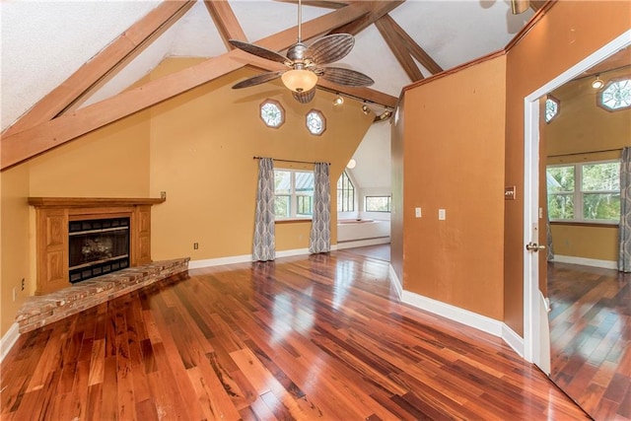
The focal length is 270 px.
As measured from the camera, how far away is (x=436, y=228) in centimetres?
325

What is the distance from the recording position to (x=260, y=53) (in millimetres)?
2484

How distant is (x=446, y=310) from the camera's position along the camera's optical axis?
3.12 meters

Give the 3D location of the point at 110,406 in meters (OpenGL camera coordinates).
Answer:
(-1.30, -1.25, -1.75)

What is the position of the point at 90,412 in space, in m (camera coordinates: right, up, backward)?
(-1.39, -1.25, -1.70)

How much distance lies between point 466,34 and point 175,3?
3632mm

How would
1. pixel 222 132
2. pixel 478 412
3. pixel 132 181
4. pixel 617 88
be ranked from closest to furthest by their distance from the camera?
pixel 478 412
pixel 617 88
pixel 132 181
pixel 222 132

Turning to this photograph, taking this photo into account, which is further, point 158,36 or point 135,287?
point 135,287

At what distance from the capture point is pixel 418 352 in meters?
2.39

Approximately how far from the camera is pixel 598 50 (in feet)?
5.19

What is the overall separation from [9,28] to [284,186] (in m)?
5.43

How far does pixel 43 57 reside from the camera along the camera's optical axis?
2045 millimetres

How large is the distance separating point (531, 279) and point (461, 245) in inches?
30.8

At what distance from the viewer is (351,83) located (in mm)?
3021

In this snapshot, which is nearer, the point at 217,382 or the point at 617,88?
the point at 217,382

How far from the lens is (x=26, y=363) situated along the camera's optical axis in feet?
7.32

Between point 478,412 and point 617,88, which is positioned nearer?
point 478,412

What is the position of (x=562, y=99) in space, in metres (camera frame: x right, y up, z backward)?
(3.49, 1.57, -3.88)

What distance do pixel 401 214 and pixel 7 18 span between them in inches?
154

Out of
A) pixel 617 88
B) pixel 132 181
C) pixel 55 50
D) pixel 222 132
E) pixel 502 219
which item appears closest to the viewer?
pixel 55 50

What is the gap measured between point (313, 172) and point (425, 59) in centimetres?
341

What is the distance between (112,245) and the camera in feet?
14.5

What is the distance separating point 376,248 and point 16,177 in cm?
702
